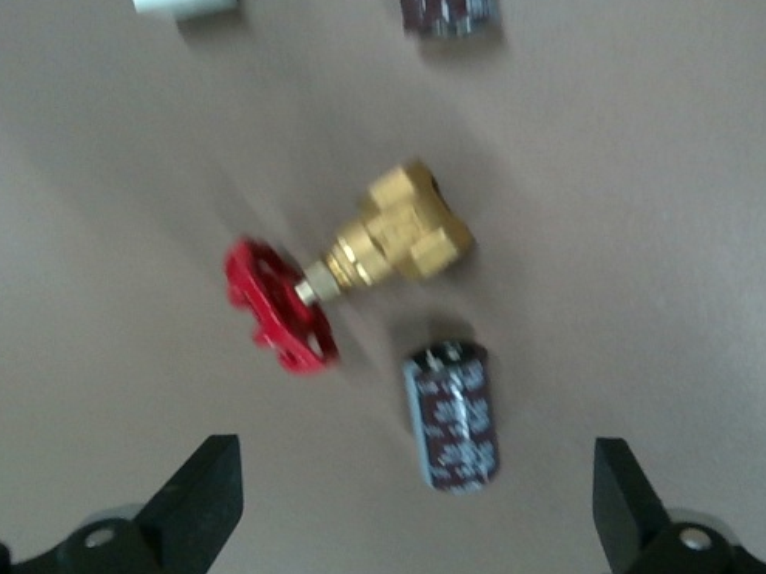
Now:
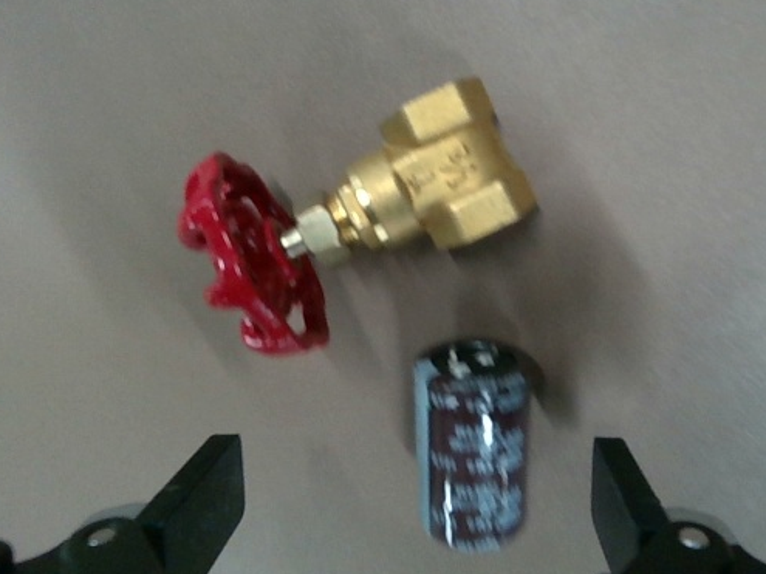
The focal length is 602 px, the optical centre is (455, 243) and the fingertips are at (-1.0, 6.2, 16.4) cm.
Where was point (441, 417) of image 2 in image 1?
[426, 399]
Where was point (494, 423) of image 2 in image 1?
[464, 398]
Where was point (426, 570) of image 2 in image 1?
[428, 512]
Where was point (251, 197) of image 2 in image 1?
[269, 263]
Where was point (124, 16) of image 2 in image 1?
[150, 137]
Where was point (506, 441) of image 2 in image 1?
[475, 410]
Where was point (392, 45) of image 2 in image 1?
[354, 140]
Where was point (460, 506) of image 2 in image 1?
[449, 461]
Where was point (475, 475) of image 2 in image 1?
[457, 437]
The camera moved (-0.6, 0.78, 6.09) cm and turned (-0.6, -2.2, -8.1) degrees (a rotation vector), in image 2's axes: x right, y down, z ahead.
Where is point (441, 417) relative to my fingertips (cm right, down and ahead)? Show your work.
In image 1: (426, 399)
Lens distortion: small
Without the rotation = (426, 399) rotated by (0.6, 2.2, 8.1) degrees = (428, 388)
Shift in y = 388 - 417 = -29 px
Pixels from centre = 388 - 243 = 145 px
Depth = (focal length * move down - pixels from centre * move ahead) / shift = (602 * 0.78 - 145 * 6.09) / (-29) = (469.56 - 883.05) / (-29) = -413.49 / (-29) = 14.3 cm
Right of the camera = (x - centre x) * depth / focal length = (441 - 455) * 14.3 / 602 = -0.3 cm
Down from the camera = (y - centre y) * depth / focal length = (417 - 243) * 14.3 / 602 = 4.1 cm
Offset = (right, down, depth) - fingertips = (-0.3, 4.1, 14.3) - (-1.0, 6.2, 16.4) = (0.7, -2.1, -2.1) cm
If I closed now, would that point be between the fingertips? no
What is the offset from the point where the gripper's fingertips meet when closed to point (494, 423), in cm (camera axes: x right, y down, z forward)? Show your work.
In image 1: (464, 398)
Lens distortion: small
Without the rotation = (464, 398) rotated by (0.6, 2.2, 8.1) degrees = (466, 393)
Shift in y = 393 - 423 = -30 px
Pixels from centre = 393 - 243 = 150 px
Depth = (focal length * move down - pixels from centre * move ahead) / shift = (602 * 0.78 - 150 * 6.09) / (-30) = (469.56 - 913.5) / (-30) = -443.94 / (-30) = 14.8 cm
Right of the camera = (x - centre x) * depth / focal length = (494 - 455) * 14.8 / 602 = 1.0 cm
Down from the camera = (y - centre y) * depth / focal length = (423 - 243) * 14.8 / 602 = 4.4 cm
Offset = (right, down, depth) - fingertips = (1.0, 4.4, 14.8) - (-1.0, 6.2, 16.4) = (2.0, -1.8, -1.6) cm
If I closed now, would that point be between the fingertips? no
